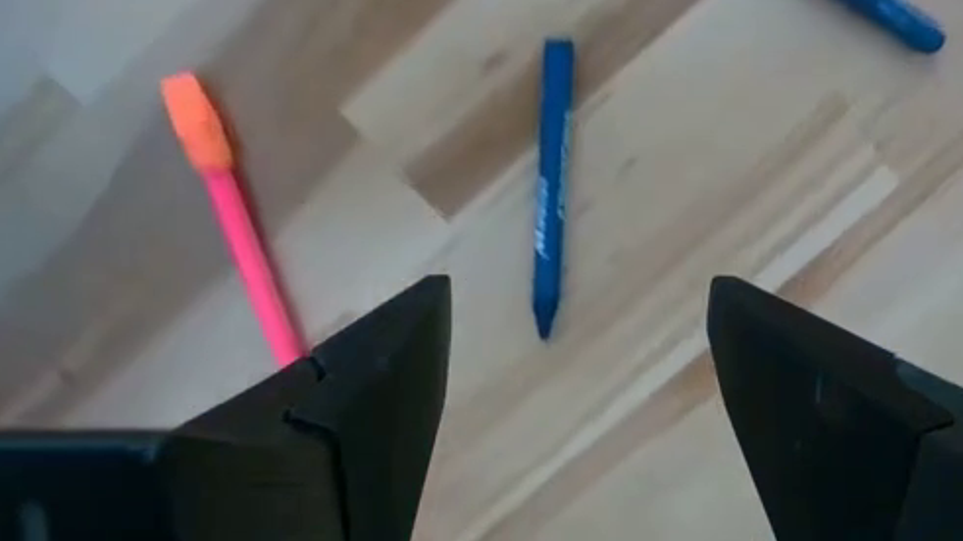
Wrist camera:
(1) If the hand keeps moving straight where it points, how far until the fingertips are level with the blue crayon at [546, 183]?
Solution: 74 mm more.
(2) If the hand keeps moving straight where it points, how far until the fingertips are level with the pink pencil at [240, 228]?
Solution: 60 mm more.
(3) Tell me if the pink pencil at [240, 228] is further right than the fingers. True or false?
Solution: False
